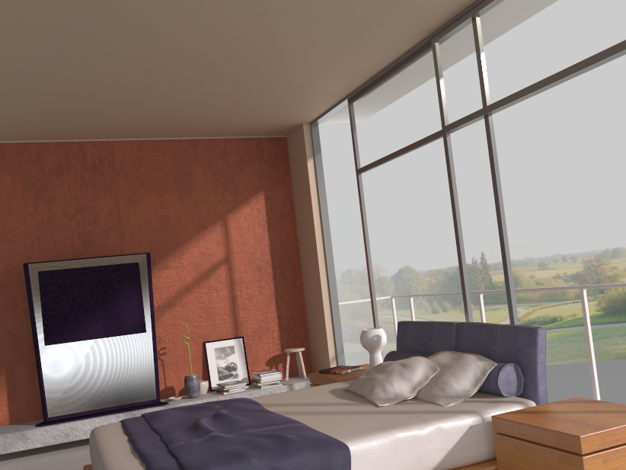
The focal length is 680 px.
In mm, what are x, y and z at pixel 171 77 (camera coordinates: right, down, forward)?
(-1167, -1304, 5666)

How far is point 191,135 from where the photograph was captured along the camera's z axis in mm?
7736

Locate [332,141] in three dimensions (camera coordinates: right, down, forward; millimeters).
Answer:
(735, -3513, 25404)

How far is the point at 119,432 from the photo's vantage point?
4.13 m

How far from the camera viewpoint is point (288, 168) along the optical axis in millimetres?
8229

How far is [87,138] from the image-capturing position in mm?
7386

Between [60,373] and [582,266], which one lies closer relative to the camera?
[60,373]

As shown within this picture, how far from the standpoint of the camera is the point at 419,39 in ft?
17.6

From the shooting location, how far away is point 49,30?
4496mm

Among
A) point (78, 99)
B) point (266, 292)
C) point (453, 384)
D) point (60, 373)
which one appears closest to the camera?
point (453, 384)

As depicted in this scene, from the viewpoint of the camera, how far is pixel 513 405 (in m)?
3.55

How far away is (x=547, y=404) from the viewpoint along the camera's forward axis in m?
3.47

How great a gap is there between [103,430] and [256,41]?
291cm

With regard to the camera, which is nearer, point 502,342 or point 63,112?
point 502,342

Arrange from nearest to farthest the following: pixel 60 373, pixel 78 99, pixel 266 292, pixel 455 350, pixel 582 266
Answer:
pixel 455 350 < pixel 78 99 < pixel 60 373 < pixel 266 292 < pixel 582 266

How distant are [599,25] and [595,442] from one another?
75.1 feet

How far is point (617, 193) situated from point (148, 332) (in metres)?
19.4

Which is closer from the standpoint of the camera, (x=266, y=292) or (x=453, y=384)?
(x=453, y=384)

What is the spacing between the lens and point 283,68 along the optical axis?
18.8ft

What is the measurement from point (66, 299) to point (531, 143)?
64.0 feet

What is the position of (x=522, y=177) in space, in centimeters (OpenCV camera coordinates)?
(724, -201, 2317)

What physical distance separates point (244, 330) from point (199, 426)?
4185 mm

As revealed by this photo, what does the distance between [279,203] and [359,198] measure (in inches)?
63.1
